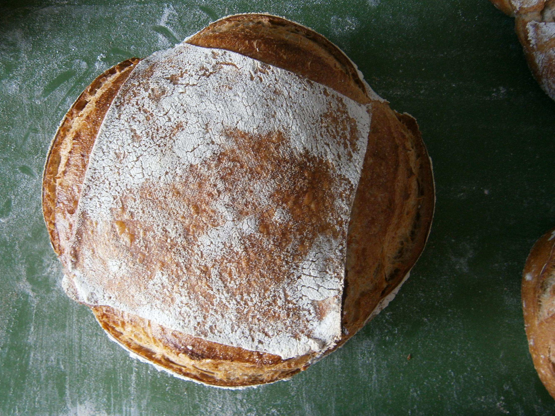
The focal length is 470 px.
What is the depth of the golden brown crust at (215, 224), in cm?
34.5
